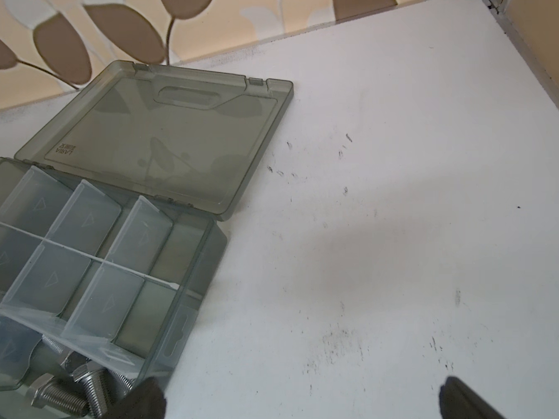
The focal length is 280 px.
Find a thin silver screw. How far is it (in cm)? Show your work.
Location: (46, 393)
Opposite edges: (32, 383), (76, 416)
Apparent size = √((76 − 32)² + (416 − 383)²) = 55 px
Actual size ≈ 4.8 cm
Distance from the camera = focal length × actual size ÷ apparent size = 280 × 4.8 ÷ 55 = 24.4 cm
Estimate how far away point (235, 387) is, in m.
0.243
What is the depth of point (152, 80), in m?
0.416
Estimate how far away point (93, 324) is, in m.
0.245
